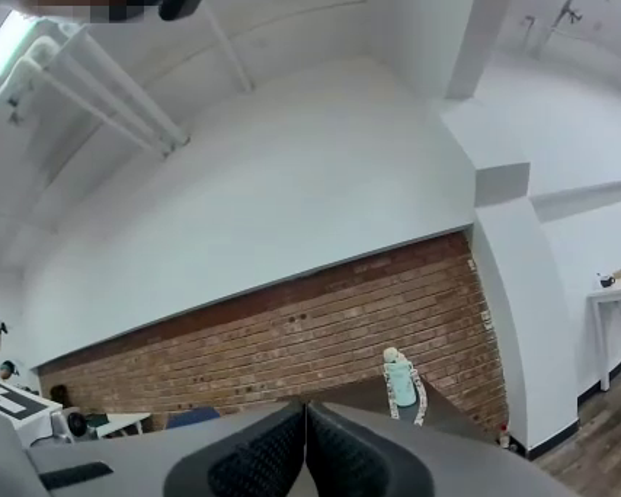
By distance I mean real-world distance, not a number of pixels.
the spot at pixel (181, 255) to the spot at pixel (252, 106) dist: 133.0 cm.
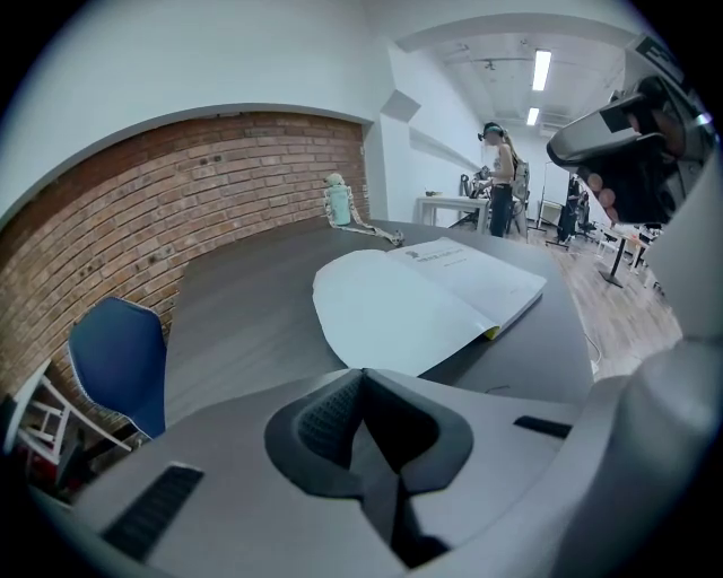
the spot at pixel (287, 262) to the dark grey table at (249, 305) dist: 18.6 cm.
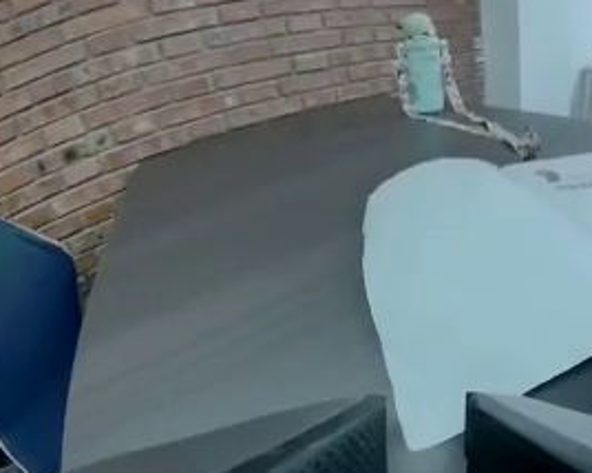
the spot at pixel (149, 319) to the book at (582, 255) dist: 35.1 cm.
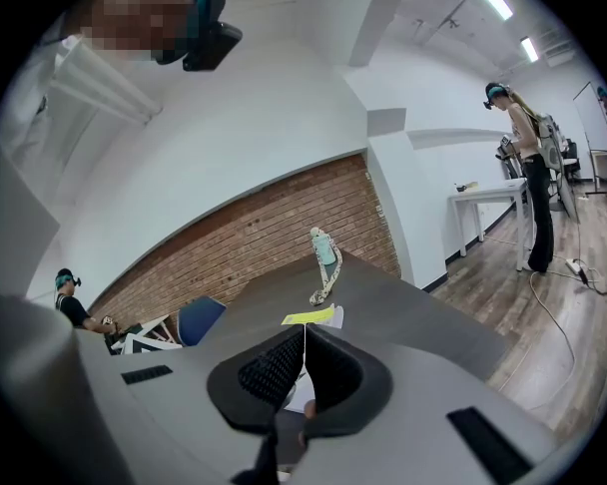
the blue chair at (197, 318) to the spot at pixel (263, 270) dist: 70.8 cm.
